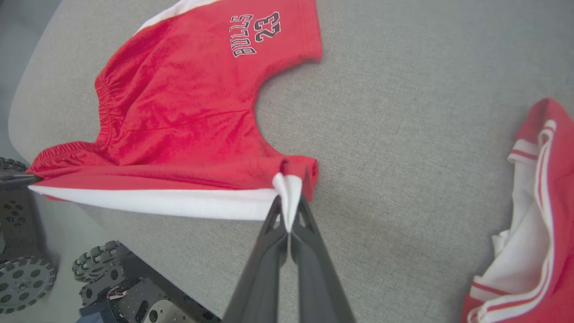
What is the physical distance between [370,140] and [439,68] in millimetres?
91

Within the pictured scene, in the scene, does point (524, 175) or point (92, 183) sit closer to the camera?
point (524, 175)

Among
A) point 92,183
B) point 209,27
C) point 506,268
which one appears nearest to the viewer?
point 506,268

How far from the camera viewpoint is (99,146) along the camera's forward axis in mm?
238

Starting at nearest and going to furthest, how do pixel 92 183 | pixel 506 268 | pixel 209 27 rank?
pixel 506 268, pixel 92 183, pixel 209 27

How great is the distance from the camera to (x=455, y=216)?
0.543ft

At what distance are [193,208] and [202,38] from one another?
0.200 meters

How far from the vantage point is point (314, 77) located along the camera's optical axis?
219mm

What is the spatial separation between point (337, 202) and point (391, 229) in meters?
0.046

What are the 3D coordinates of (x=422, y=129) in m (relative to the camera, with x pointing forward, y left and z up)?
(0.184, -0.115, 0.026)

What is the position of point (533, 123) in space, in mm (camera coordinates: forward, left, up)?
(156, -186, 28)

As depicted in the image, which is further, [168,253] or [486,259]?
[168,253]

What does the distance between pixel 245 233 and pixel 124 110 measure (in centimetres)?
20.1

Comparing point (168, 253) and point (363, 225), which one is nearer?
point (363, 225)

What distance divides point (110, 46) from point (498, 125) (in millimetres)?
480

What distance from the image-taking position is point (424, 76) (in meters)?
0.195

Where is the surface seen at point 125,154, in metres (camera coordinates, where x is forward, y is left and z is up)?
(0.234, 0.172, 0.006)

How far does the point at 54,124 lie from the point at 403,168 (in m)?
0.475

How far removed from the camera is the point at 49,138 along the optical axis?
32.3cm

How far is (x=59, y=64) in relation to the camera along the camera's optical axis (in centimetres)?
35.5

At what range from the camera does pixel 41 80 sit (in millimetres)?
364

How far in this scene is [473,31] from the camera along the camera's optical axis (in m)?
0.199

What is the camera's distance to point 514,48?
0.187 metres
